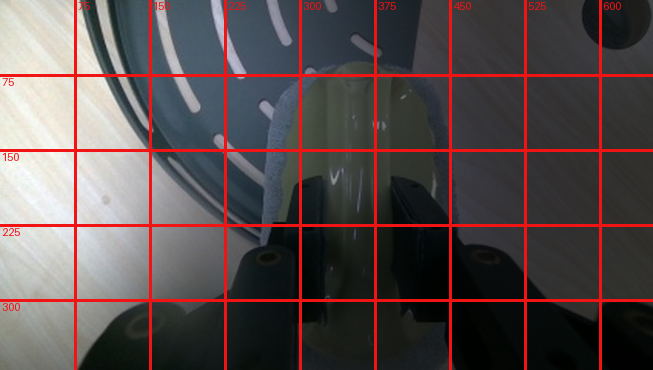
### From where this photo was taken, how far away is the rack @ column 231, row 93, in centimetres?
23.8 cm

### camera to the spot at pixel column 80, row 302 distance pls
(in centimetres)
23.7 cm

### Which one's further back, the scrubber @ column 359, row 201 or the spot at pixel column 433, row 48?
the spot at pixel column 433, row 48

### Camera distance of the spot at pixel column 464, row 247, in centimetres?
7.5 cm

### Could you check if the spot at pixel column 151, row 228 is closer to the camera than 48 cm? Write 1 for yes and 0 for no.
1

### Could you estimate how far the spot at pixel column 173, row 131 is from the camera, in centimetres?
23.6 cm

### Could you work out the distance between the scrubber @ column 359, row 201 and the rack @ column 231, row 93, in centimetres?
17.7 cm

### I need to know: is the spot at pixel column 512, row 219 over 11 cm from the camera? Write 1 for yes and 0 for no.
1

